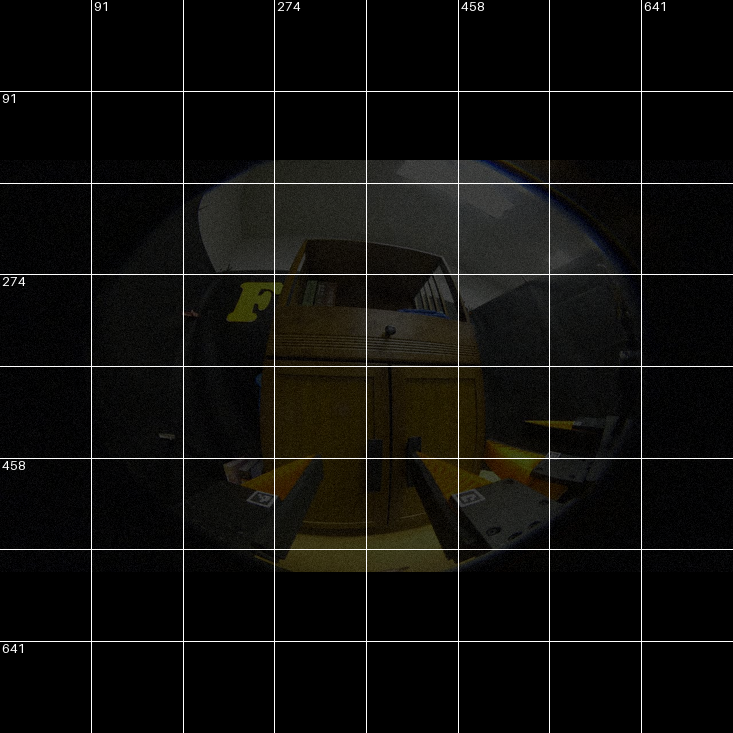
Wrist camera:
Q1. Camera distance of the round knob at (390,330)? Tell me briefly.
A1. Close to 41.5 cm.

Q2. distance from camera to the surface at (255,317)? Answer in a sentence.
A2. I'd say 78.3 cm.

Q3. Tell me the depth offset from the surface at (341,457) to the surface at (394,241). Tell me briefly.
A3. About 128.8 cm further away.

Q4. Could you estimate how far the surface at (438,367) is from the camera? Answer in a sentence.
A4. I'd estimate 42.7 cm.

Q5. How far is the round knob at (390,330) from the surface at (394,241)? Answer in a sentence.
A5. My estimate is 199.9 cm.

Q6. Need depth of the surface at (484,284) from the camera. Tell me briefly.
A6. Estimated at 192.9 cm.

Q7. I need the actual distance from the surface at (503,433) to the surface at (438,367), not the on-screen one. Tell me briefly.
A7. ~97.9 cm

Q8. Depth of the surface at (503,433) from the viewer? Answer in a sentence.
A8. That's 86.9 cm.

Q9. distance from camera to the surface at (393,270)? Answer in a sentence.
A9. It's roughly 73.7 cm from the lens.

